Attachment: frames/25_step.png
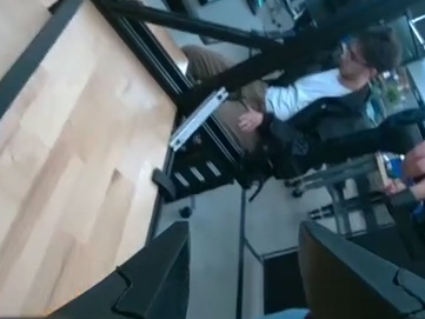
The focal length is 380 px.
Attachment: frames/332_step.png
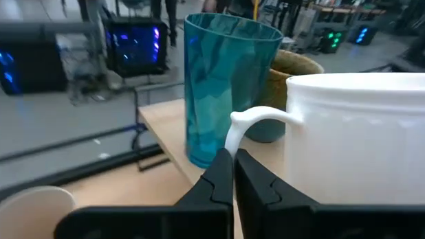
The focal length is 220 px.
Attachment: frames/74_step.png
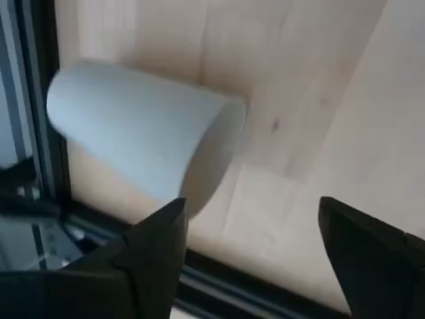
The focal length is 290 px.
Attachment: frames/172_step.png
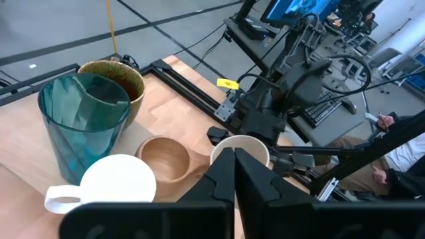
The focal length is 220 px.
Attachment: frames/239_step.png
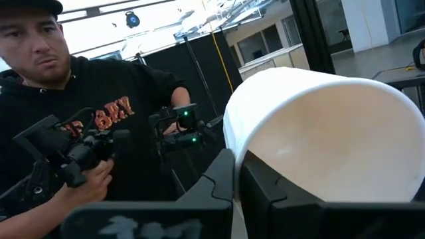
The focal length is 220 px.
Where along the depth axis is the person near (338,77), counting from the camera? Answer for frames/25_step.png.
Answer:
Approximately 203.2 cm.
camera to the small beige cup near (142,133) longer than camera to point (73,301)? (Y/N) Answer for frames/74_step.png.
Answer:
Y.
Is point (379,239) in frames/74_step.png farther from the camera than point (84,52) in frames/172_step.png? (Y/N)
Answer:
N.
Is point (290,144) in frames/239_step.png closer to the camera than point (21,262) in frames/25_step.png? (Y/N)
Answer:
Y.
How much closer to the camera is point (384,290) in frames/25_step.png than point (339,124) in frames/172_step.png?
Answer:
104.5 cm.
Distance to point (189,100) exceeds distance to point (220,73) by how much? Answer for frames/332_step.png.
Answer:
Approximately 3.3 cm.
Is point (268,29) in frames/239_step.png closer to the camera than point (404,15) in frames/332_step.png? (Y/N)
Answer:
N.
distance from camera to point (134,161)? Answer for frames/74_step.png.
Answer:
Approximately 14.8 cm.
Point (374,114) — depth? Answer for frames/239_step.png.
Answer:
Approximately 12.1 cm.
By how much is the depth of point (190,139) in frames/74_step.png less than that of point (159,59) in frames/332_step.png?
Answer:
234.9 cm.
